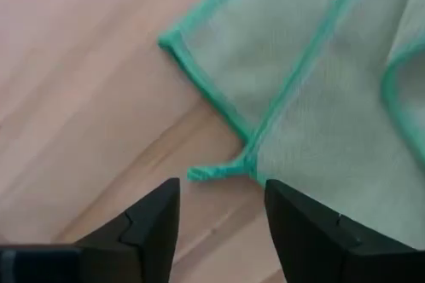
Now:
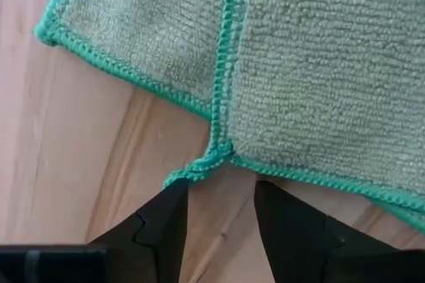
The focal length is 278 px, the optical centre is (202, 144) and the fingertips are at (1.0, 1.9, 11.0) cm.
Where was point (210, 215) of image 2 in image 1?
[206, 213]
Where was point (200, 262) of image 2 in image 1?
[186, 248]
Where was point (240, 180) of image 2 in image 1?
[243, 191]
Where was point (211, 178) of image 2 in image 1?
[222, 185]
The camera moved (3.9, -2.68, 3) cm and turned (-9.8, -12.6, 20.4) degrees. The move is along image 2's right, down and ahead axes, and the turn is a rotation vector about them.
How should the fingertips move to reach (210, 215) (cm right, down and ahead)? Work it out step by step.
Match in image 1: (206, 213)
Lens distortion: small
With the camera's turn undone = (206, 213) rotated by (9.8, 12.6, -20.4) degrees = (282, 150)
Parallax in x = 282 - 210 = 72 px
Pixels from centre = 282 - 202 = 80 px
Depth = (focal length × move right - pixels from centre × move ahead) / parallax = (278 × 3.9 - 80 × 3) / 72 = (1084.2 - 240) / 72 = 844.2 / 72 = 11.7 cm
Right of the camera = (x - centre x) × depth / focal length = (210 - 202) × 11.7 / 278 = 0.3 cm
Down from the camera = (y - centre y) × depth / focal length = (215 - 144) × 11.7 / 278 = 3.0 cm
Offset = (right, down, depth) - fingertips = (0.3, 3.0, 11.7) - (1.0, 1.9, 11.0) = (-0.7, 1.1, 0.7) cm
Between the fingers? maybe
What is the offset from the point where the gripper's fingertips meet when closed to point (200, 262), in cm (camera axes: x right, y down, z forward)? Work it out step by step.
Match in image 1: (186, 248)
Lens distortion: small
With the camera's turn undone = (186, 248) rotated by (9.8, 12.6, -20.4) degrees = (274, 188)
Parallax in x = 274 - 200 = 74 px
Pixels from centre = 274 - 202 = 72 px
Depth = (focal length × move right - pixels from centre × move ahead) / parallax = (278 × 3.9 - 72 × 3) / 74 = (1084.2 - 216) / 74 = 868.2 / 74 = 11.7 cm
Right of the camera = (x - centre x) × depth / focal length = (200 - 202) × 11.7 / 278 = -0.1 cm
Down from the camera = (y - centre y) × depth / focal length = (262 - 144) × 11.7 / 278 = 5.0 cm
Offset = (right, down, depth) - fingertips = (-0.1, 5.0, 11.7) - (1.0, 1.9, 11.0) = (-1.1, 3.1, 0.7) cm
Between the fingers? no
